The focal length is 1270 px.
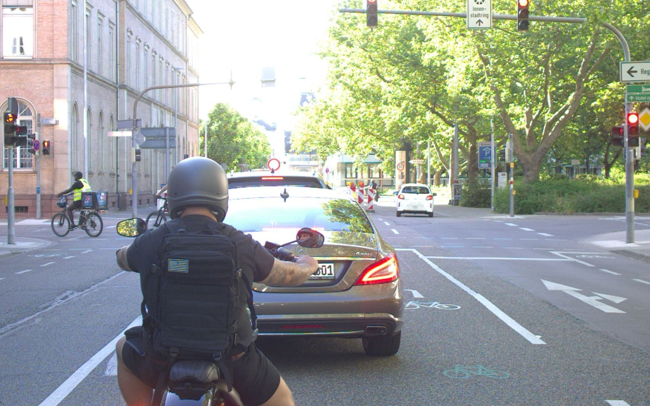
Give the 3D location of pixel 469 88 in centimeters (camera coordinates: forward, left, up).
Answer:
(5903, -671, 528)

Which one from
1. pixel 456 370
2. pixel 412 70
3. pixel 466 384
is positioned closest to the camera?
pixel 466 384

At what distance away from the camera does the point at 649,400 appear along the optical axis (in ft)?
29.3

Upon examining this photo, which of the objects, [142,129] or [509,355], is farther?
[142,129]

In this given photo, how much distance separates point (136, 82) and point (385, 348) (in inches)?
2029

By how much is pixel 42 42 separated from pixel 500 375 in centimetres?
4141

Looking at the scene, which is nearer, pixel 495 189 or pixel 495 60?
pixel 495 60

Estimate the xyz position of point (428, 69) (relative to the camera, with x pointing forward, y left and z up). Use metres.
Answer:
(70.78, -5.79, 7.37)

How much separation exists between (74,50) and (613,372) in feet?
133

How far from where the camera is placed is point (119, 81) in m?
57.1

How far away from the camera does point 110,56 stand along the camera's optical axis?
185 ft

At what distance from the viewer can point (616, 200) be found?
52478mm

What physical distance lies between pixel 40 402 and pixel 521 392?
11.2 feet

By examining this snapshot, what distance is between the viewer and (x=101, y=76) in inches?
2087

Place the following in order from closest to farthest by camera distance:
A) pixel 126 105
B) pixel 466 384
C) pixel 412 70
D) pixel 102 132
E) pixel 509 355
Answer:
pixel 466 384
pixel 509 355
pixel 102 132
pixel 126 105
pixel 412 70

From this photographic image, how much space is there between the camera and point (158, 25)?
68822mm

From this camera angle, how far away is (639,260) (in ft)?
83.6

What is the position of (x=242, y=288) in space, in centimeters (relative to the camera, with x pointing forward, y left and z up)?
(497, 32, -33)

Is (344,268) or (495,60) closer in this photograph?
(344,268)

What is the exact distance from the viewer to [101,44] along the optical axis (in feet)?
176

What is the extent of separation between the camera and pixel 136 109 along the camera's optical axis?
60.7 metres

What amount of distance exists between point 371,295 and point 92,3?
43551 mm

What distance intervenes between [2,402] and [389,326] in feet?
9.55
